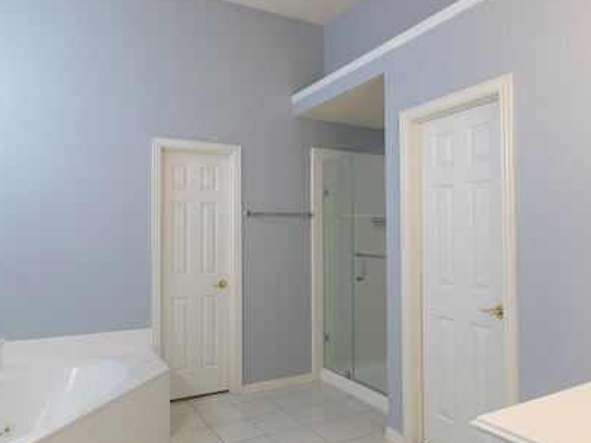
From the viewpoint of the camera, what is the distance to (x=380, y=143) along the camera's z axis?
13.9ft

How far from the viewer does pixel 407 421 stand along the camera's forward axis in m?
2.45

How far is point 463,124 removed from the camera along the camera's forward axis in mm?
2299

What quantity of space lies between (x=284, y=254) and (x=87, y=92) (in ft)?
6.35

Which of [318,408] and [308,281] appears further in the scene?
[308,281]

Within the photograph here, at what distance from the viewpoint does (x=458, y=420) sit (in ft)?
7.41

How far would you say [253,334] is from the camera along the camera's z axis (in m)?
3.35

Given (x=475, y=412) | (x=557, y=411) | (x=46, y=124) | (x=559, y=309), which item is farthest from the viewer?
(x=46, y=124)

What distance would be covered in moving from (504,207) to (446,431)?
127 centimetres

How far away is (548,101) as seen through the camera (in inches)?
72.9

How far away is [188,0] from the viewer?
3.21 metres

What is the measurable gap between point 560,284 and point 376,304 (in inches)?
63.5

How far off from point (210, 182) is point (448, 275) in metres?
1.91

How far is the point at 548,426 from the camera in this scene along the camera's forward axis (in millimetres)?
916

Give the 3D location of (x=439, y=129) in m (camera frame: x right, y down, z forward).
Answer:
(0.80, -0.52, 2.43)

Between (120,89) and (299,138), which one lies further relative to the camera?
(299,138)

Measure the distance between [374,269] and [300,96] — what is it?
5.15ft

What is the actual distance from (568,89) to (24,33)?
307 centimetres

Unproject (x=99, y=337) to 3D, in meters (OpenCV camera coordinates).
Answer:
(-1.36, 0.80, 2.74)

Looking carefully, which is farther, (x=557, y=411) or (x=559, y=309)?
(x=559, y=309)

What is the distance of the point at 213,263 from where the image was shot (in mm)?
3297

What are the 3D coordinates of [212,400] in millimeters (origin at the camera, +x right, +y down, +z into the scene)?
(-653, 1387, 3109)

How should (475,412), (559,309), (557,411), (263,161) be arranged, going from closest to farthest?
(557,411), (559,309), (475,412), (263,161)
